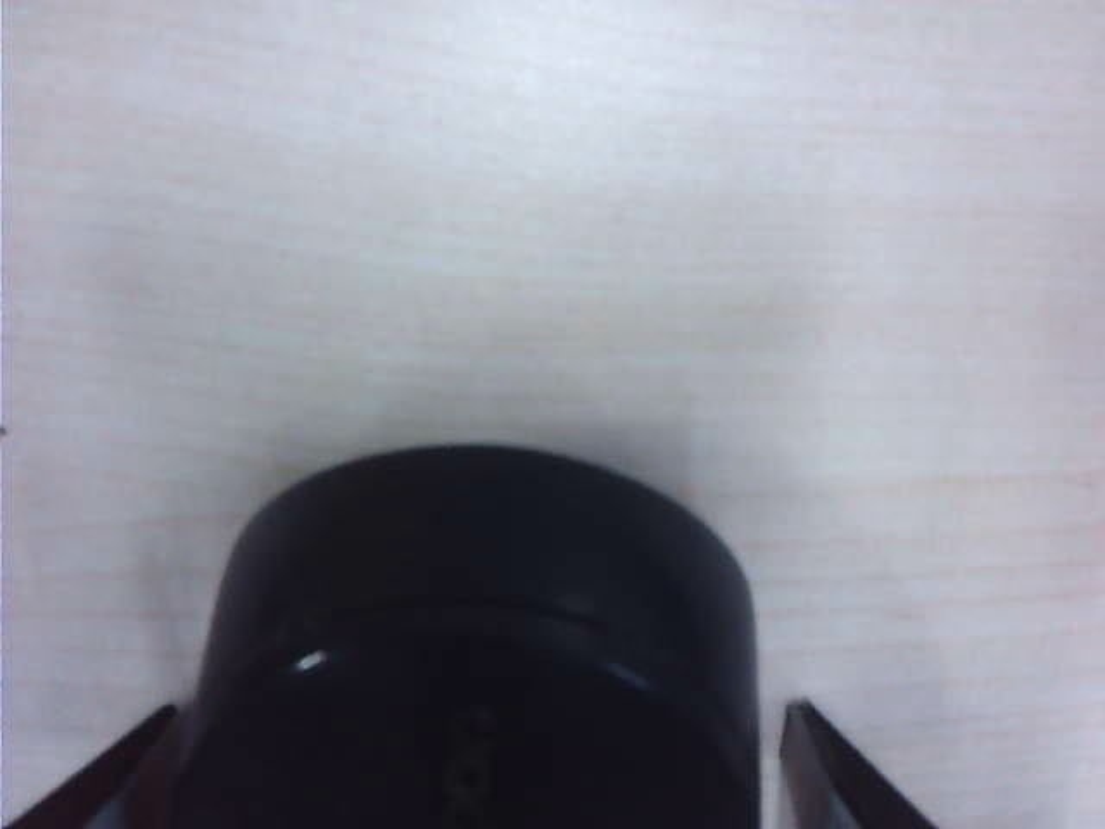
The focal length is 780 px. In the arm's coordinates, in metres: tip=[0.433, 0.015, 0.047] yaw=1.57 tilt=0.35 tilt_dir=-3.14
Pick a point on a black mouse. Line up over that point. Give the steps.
Black mouse: pixel (484, 638)
Where the gripper would land: (497, 673)
Offset right in the image ≈ 0.002 m
Offset up in the image ≈ 0.022 m
Image right, in the arm's axes = (cos(yaw), sin(yaw)) = (cos(1.57), sin(1.57)) = (0.001, 1.000)
Image up, in the arm's axes = (-sin(yaw), cos(yaw)) = (-1.000, 0.001)
Move = offset right × image right + offset up × image up = 0.002 × (0.001, 1.000) + 0.022 × (-1.000, 0.001) = (-0.022, 0.002) m
Goal = tip + move = (0.433, 0.015) + (-0.022, 0.002) = (0.411, 0.017) m
Length of the move = √((-0.022)² + 0.002²) = 0.022 m
Lined up before the move (within 0.02 m)? 0.022 ≥ 0.02, so no
